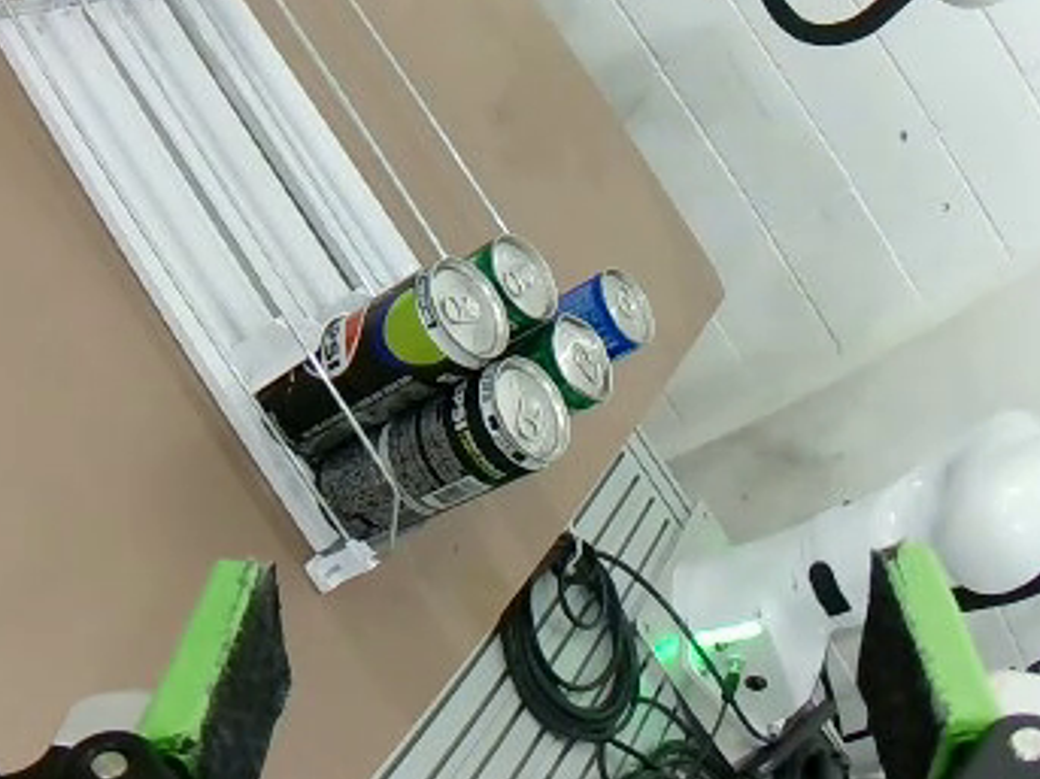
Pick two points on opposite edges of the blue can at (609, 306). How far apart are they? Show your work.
True size ≈ 5.0 cm
Edge pixels: (584, 283), (646, 341)
Apparent size = √((646 − 584)² + (341 − 283)²) = 85 px
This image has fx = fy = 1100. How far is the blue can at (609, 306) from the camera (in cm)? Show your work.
Depth = focal length × true size ÷ apparent size = 1100 × 5.0 ÷ 85 = 64.7 cm
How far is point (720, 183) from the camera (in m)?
2.098
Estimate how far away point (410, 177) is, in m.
0.809
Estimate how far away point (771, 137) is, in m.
2.016
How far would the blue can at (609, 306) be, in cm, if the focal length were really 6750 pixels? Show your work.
Depth = focal length × true size ÷ apparent size = 6750 × 5.0 ÷ 85 = 397.1 cm
